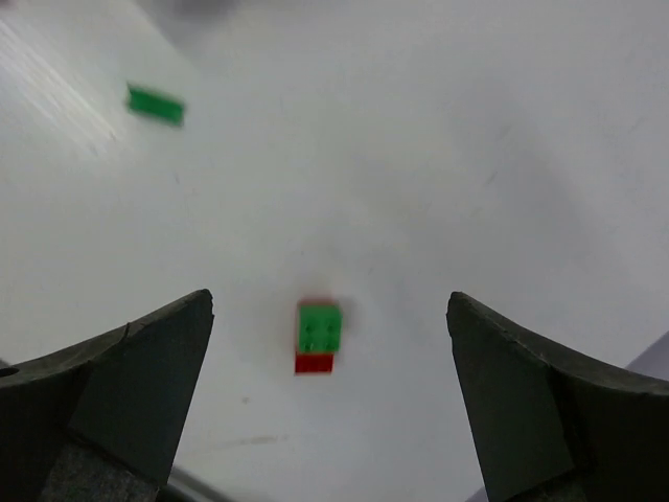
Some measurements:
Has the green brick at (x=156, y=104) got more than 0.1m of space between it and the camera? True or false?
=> true
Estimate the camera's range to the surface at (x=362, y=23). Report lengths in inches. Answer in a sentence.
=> The range from the camera to the surface at (x=362, y=23) is 10.7in.
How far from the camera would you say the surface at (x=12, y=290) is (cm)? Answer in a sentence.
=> The range from the camera to the surface at (x=12, y=290) is 29.1cm.
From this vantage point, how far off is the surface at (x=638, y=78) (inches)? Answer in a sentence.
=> In this image, the depth of the surface at (x=638, y=78) is roughly 12.4in.
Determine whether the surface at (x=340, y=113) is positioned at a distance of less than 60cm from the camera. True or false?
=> true
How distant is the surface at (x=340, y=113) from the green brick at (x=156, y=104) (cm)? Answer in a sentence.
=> The actual distance between the green brick at (x=156, y=104) and the surface at (x=340, y=113) is close to 12.2cm.
